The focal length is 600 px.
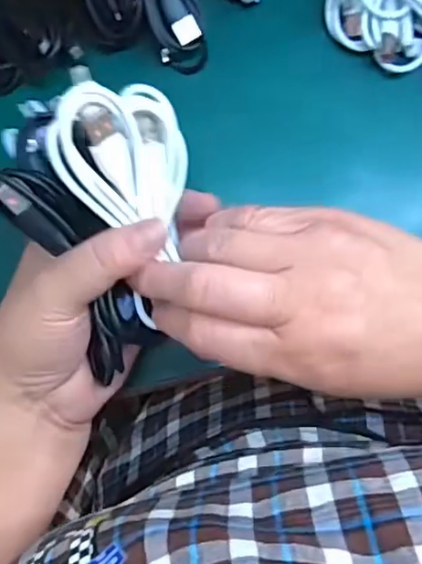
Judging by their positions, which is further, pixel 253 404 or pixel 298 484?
pixel 253 404

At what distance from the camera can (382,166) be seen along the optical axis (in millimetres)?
356

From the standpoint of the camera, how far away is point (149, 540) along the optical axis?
216mm

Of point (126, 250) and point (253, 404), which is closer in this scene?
point (126, 250)

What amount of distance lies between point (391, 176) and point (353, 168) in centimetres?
2.2

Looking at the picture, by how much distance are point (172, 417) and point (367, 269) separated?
208mm

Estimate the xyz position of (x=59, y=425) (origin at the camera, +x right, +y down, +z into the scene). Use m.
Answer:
(-0.074, 0.070, 0.295)

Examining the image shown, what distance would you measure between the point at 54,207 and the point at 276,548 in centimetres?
16.1

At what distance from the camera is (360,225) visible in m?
0.25

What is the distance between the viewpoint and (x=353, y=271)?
0.775ft

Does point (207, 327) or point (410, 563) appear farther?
point (207, 327)

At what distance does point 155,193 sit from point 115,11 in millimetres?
136

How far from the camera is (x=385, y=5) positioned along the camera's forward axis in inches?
13.27

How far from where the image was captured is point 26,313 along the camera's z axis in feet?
0.88

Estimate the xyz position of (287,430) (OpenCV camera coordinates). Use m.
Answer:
(0.044, 0.085, 0.349)

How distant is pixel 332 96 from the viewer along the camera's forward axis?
1.175 feet

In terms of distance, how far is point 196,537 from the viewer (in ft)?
0.69

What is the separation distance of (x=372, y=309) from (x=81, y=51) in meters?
0.23

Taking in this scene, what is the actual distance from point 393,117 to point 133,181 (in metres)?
0.18

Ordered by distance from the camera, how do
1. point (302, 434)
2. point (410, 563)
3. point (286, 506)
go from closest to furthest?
1. point (410, 563)
2. point (286, 506)
3. point (302, 434)

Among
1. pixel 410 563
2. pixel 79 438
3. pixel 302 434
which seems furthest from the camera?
pixel 302 434

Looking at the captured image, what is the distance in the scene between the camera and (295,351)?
23.3 centimetres

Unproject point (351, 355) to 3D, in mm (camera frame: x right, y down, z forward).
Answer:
(53, 28, 231)
